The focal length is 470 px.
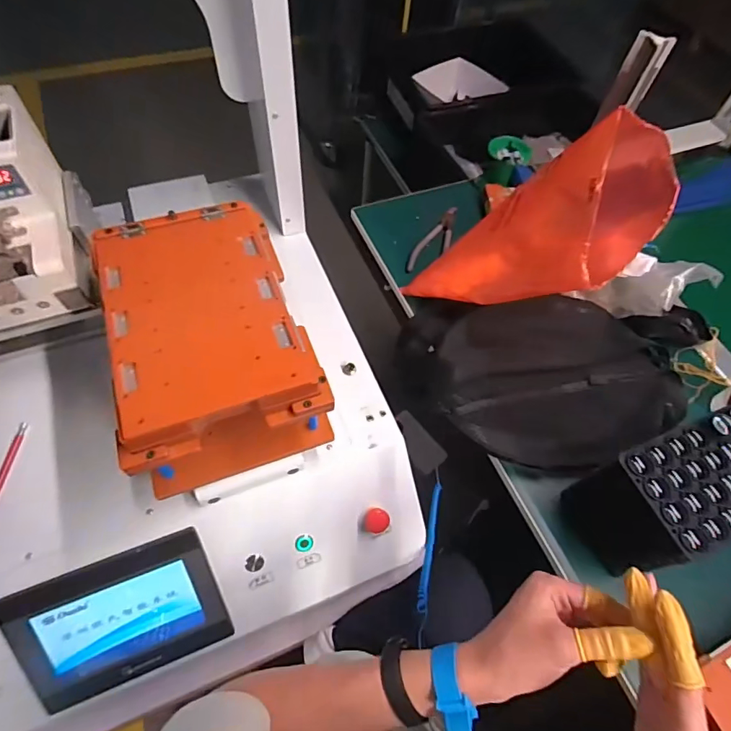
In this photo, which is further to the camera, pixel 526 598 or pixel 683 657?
pixel 526 598

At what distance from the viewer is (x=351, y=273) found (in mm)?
1923

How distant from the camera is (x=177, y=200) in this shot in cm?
72.4

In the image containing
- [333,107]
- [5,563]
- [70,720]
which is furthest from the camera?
[333,107]

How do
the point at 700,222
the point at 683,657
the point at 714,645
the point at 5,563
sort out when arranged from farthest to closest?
the point at 700,222 → the point at 5,563 → the point at 714,645 → the point at 683,657

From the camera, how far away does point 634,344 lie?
0.604 metres

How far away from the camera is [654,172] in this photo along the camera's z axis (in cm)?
50.3

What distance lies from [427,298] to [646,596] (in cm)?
41.6

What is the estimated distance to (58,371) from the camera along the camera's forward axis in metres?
0.584

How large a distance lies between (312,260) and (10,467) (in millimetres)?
464

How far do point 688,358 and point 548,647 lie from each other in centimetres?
50.4

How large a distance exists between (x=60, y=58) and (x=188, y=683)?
266.7cm

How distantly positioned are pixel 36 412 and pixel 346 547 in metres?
0.410

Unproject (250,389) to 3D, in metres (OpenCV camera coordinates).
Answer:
(-0.100, 0.021, 0.405)

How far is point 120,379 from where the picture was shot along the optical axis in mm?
406

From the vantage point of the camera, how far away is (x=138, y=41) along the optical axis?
2.140 meters

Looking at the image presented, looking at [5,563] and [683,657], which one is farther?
[5,563]

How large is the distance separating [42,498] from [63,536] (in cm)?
5.2

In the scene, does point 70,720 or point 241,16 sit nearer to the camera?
point 241,16

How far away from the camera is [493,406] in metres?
0.570

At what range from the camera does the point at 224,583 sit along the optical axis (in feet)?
1.755

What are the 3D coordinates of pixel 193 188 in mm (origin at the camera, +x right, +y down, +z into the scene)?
(-270, -278, 732)

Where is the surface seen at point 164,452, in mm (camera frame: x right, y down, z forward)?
(-175, 75, 405)
